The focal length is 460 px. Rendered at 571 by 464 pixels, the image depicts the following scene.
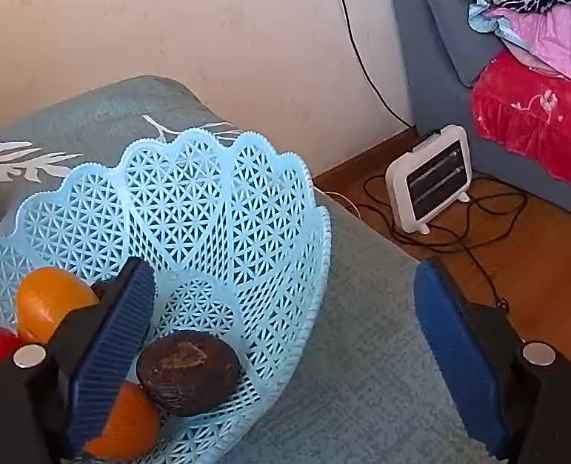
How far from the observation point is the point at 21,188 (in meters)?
0.40

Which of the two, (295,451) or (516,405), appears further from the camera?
(295,451)

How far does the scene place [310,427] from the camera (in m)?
0.17

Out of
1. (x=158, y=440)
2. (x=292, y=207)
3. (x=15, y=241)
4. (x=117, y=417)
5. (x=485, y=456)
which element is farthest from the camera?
(x=15, y=241)

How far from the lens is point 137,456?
6.31 inches

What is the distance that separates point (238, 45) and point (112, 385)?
4.175ft

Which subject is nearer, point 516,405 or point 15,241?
point 516,405

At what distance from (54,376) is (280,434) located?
0.370ft

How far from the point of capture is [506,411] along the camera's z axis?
0.225ft

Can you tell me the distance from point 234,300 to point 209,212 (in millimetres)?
56

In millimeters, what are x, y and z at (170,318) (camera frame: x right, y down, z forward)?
(-58, 45, 226)

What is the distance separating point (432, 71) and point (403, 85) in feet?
0.55

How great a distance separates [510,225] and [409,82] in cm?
63.7

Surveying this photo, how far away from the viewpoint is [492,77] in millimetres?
1199

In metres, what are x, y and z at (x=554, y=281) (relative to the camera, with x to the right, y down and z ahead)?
(0.691, 0.157, 1.038)

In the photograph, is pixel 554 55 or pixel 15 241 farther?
pixel 554 55

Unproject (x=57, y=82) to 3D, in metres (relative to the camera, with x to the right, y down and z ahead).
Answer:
(-0.600, -0.369, 1.040)

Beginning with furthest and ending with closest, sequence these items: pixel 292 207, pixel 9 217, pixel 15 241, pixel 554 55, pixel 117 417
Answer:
1. pixel 554 55
2. pixel 9 217
3. pixel 15 241
4. pixel 292 207
5. pixel 117 417

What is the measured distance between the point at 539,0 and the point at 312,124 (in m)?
0.81

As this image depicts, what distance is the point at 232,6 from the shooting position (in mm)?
1162

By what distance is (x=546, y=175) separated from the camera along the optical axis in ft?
3.81

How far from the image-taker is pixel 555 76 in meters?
1.03

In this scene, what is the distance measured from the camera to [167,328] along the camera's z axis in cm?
22.0
